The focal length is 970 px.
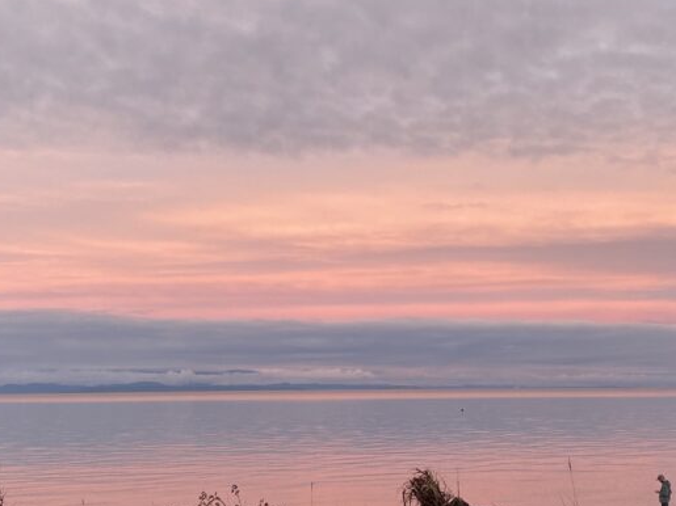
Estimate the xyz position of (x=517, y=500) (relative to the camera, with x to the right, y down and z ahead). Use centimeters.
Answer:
(476, 657, 2525)

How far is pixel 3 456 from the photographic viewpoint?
41276 millimetres

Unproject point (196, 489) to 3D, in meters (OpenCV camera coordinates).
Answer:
(-4.21, 7.07, 28.42)

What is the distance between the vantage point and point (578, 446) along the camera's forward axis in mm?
46402

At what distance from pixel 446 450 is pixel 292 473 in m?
13.2

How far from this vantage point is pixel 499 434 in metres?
56.6

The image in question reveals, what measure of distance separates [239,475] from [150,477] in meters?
3.14

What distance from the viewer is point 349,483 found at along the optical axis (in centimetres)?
3006

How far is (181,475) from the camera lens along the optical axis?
32.4 meters

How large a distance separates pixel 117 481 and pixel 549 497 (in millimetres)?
13691

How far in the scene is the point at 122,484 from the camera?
30056 millimetres

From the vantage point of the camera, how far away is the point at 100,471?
1350 inches

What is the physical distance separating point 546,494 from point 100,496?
41.6 feet

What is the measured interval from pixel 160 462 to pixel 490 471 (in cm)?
1302

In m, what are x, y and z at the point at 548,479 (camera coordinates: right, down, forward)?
(6.96, 7.53, 31.65)

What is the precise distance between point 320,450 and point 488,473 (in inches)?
486

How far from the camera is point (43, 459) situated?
3990 cm

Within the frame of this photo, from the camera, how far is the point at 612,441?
50.1 m
